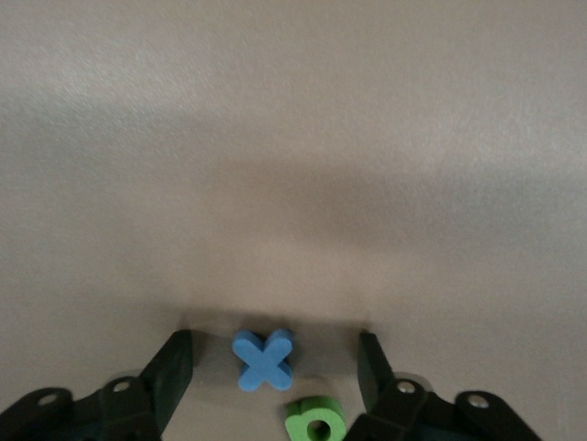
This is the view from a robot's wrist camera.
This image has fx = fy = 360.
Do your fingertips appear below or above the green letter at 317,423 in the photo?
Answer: above
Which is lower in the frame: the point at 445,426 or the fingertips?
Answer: the point at 445,426
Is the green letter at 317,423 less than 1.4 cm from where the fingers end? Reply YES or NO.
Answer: NO
